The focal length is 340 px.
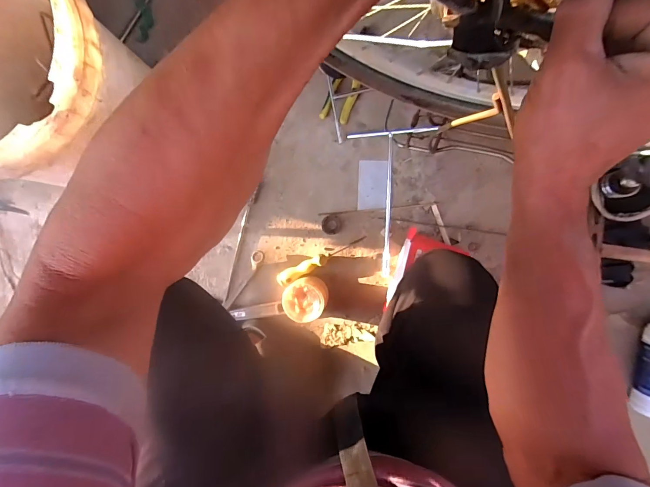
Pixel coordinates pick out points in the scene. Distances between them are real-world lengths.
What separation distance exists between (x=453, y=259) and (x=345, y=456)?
0.289m

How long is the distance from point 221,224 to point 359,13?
139mm

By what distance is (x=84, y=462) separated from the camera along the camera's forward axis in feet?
0.462

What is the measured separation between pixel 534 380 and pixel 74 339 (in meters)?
0.298

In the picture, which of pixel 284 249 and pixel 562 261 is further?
pixel 284 249

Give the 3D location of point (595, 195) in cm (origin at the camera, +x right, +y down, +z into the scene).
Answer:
(46.0, -8.3, 58.2)

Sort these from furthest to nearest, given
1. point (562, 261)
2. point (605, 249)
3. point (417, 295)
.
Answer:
point (605, 249), point (417, 295), point (562, 261)

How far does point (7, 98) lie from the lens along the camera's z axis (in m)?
0.587

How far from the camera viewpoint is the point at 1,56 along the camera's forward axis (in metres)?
0.557

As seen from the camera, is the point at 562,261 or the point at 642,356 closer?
the point at 562,261

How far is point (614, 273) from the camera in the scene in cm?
63.8

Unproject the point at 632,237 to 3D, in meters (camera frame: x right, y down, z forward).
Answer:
(0.552, -0.011, 0.614)

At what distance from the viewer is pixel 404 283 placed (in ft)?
1.768

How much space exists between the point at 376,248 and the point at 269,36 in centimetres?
58.3

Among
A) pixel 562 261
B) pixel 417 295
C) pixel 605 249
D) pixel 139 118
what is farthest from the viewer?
pixel 605 249

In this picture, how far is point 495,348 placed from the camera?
284mm

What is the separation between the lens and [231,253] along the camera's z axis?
769 mm

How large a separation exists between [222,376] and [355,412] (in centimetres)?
18.2

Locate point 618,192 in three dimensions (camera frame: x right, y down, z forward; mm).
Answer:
(473, -82, 551)

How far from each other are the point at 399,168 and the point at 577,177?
0.515m

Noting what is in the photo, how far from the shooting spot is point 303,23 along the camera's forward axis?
0.516 feet

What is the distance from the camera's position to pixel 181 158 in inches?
6.59
